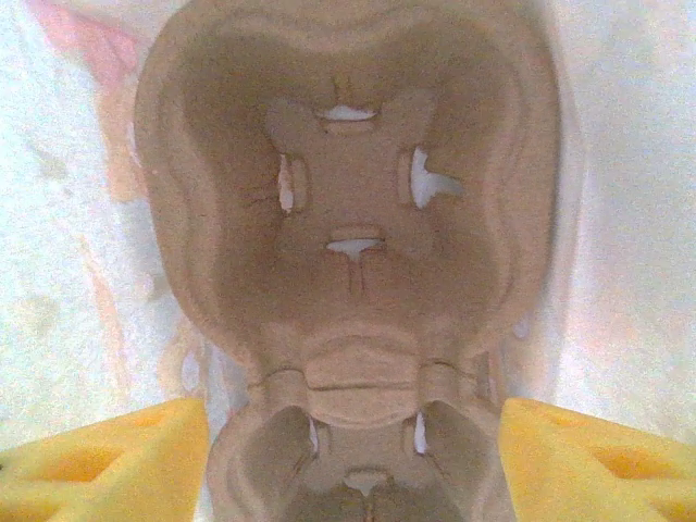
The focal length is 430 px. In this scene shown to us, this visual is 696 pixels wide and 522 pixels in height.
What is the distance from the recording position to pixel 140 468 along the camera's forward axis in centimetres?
6.5

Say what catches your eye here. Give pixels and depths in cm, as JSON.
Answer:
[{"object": "moulded pulp cup carrier", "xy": [348, 218], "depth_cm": 15.8}]

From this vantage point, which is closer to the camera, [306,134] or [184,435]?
[184,435]

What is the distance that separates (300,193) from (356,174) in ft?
0.070

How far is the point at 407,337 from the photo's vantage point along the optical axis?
12.7 centimetres

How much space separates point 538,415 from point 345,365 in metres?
0.062

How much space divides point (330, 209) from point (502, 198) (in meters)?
0.067

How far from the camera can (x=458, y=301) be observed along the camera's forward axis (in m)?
0.129

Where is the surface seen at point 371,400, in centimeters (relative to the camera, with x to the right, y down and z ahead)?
(0.6, 4.4, 13.1)

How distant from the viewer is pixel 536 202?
0.356 ft

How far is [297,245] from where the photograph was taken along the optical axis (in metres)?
0.161

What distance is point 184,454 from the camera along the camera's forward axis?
81 millimetres

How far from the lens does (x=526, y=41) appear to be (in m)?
0.098

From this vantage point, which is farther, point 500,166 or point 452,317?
point 452,317

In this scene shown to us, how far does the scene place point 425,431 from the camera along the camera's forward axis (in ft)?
0.594

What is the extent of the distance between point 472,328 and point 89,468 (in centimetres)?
9.7

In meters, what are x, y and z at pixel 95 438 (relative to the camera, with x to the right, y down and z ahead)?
(-0.044, 0.031, 0.071)

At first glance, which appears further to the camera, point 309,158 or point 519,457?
point 309,158
